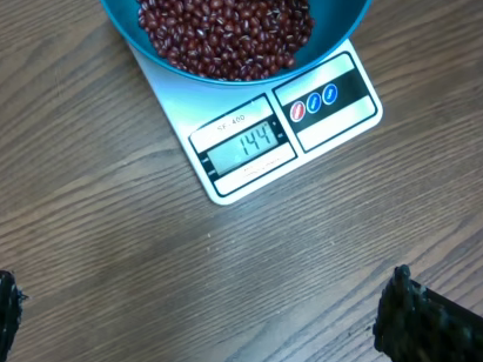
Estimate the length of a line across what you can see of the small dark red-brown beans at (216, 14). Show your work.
Physical span ≈ 12.0 cm
Opposite edges: (139, 14), (309, 14)
Span in the image = 309 - 139 = 170 px
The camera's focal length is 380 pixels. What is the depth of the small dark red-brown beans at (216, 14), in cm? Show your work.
Distance from the camera = focal length · physical span / span in the image = 380 · 12.0 / 170 = 26.8 cm
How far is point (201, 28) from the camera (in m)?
0.26
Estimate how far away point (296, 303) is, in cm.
29.7
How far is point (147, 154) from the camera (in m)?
0.31
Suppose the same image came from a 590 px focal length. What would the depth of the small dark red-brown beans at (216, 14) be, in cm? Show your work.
Distance from the camera = focal length · physical span / span in the image = 590 · 12.0 / 170 = 41.6 cm
